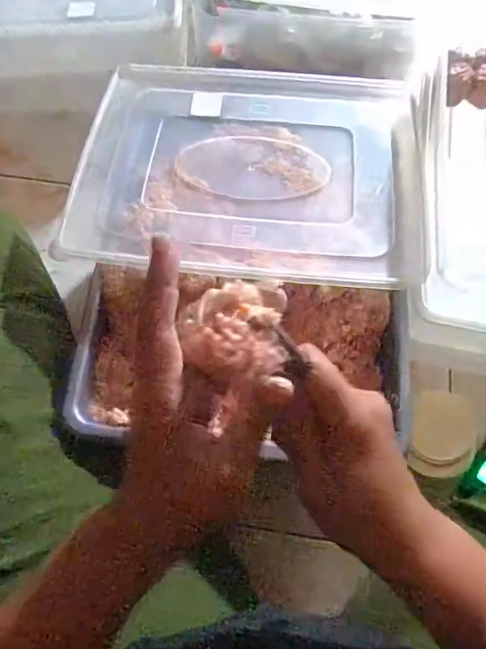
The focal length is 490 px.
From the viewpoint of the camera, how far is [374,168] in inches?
20.40

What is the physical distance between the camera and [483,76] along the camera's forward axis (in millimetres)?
537

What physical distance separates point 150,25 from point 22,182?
0.272 meters

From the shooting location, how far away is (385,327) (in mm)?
481

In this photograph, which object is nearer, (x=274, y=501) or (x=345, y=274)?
(x=274, y=501)

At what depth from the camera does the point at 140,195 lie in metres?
0.509

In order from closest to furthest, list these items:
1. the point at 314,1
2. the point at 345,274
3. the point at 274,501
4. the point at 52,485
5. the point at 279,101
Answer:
the point at 274,501, the point at 52,485, the point at 345,274, the point at 279,101, the point at 314,1

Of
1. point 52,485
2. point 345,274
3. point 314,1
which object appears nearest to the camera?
point 52,485

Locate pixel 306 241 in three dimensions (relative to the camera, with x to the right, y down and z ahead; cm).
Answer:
(6.3, -8.1, 48.4)

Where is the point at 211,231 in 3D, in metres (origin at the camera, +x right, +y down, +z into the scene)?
(-0.032, -0.092, 0.488)

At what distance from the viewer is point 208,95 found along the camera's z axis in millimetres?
568

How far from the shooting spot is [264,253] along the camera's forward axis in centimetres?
47.7

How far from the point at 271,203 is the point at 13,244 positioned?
0.994 ft

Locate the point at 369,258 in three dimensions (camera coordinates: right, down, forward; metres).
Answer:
(0.121, -0.063, 0.471)

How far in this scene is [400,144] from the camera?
1.771 ft

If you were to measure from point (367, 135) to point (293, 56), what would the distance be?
256 millimetres

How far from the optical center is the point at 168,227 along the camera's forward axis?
49.0cm

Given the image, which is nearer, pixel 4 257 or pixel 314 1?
pixel 4 257

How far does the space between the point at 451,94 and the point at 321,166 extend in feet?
0.579

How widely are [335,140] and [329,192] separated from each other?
0.074 m

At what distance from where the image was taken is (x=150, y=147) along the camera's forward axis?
21.14 inches

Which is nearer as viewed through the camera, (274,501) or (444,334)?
(274,501)
